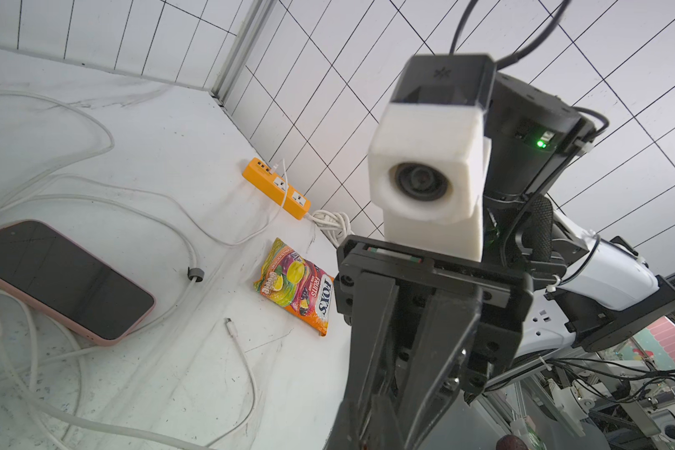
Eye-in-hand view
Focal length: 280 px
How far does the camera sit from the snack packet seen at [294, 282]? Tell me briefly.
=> 49.5 cm or so.
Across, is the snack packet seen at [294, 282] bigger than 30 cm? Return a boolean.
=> False
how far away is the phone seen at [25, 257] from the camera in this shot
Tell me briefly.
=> About 27.2 cm.
